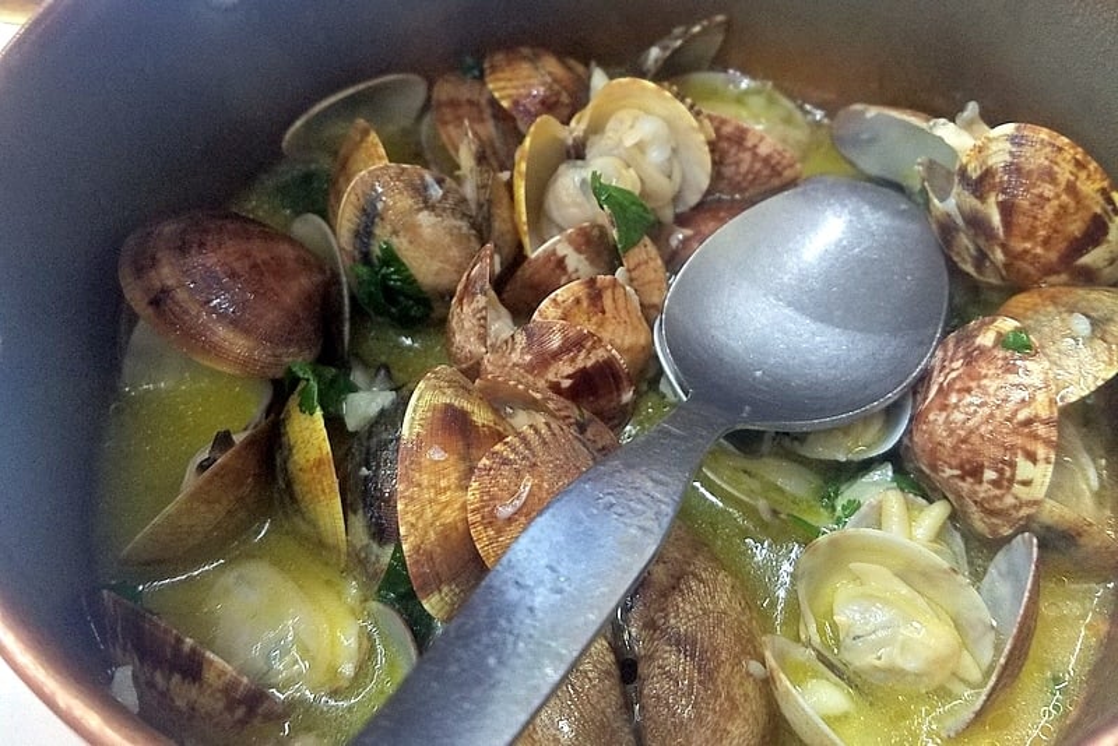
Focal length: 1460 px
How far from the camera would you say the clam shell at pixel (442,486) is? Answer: 8.9 inches
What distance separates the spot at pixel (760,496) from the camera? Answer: 9.9 inches
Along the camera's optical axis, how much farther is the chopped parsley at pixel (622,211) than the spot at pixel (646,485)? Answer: 1.9 inches
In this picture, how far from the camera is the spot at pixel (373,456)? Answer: 9.5 inches
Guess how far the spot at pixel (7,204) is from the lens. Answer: 8.9 inches
